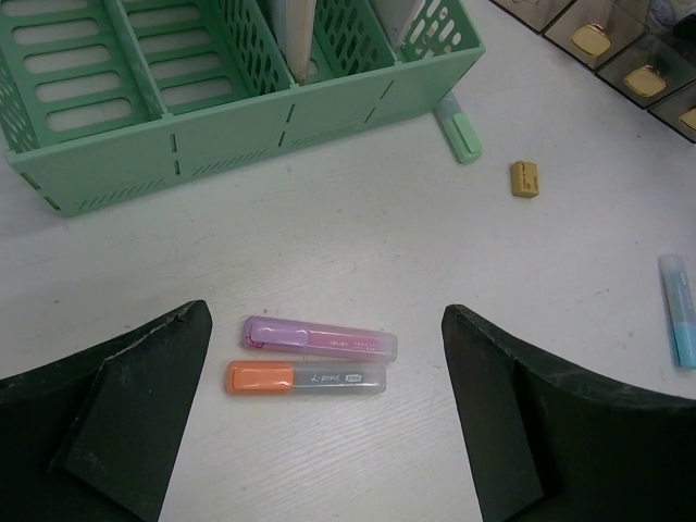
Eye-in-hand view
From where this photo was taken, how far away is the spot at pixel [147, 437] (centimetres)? 10.4 cm
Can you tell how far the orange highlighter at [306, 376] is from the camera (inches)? 12.1 in
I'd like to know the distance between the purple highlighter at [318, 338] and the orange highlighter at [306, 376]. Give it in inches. 1.1 in
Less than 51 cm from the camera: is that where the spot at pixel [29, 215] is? Yes
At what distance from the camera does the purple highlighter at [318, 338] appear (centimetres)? 31.4 cm
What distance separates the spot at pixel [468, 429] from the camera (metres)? 0.121 m
